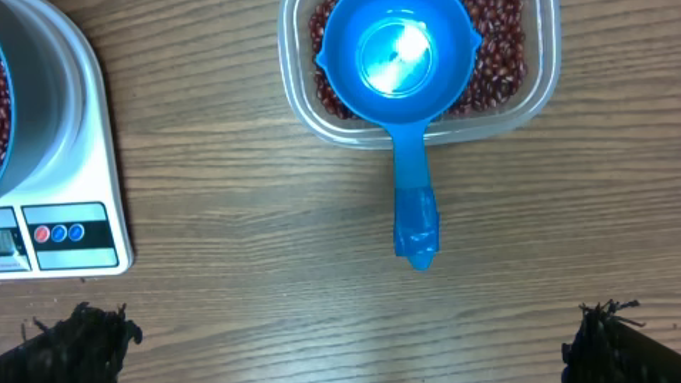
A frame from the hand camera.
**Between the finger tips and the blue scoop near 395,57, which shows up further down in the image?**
the finger tips

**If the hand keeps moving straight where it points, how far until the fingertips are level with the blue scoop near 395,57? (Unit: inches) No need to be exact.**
9in

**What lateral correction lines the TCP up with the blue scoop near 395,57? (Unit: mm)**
right by 26mm

